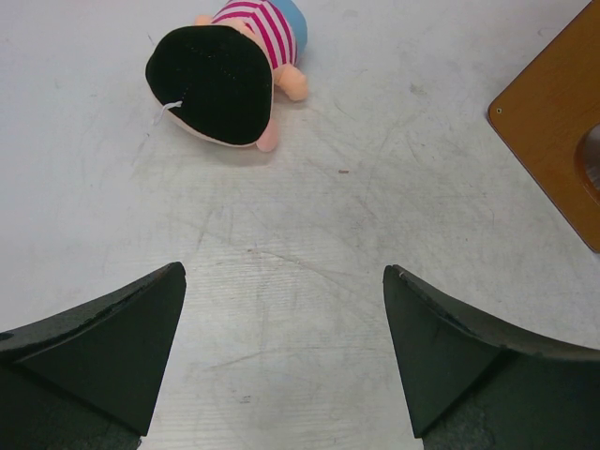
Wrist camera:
The straight-line distance between the gripper tips and the striped shirt @ (259, 14) is 27.4 centimetres.
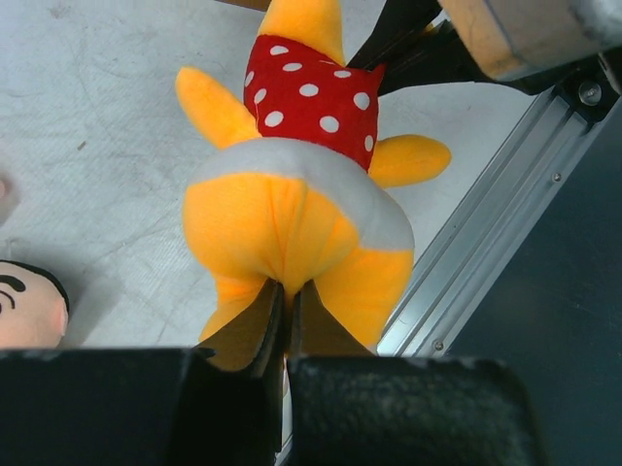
The straight-line distance between the gripper tips and the face-up boy doll @ (33, 296) is 25.6 centimetres.
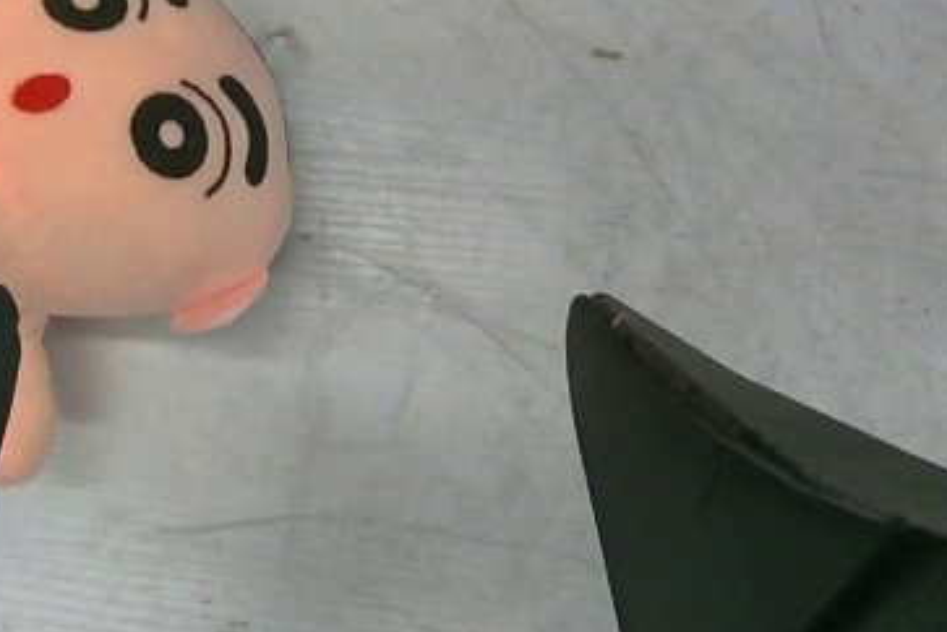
The straight-line distance between the gripper tips and the peach-faced boy doll @ (71, 144) is 12.3 centimetres.
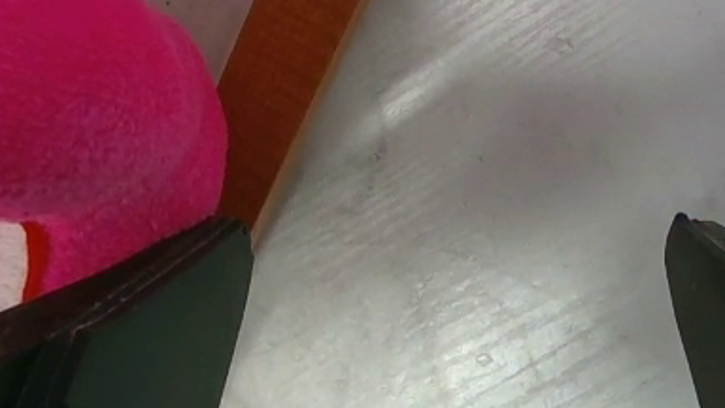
The straight-line distance between the gripper tips and the white-faced red-striped plush doll @ (44, 135) is 7.7 centimetres.
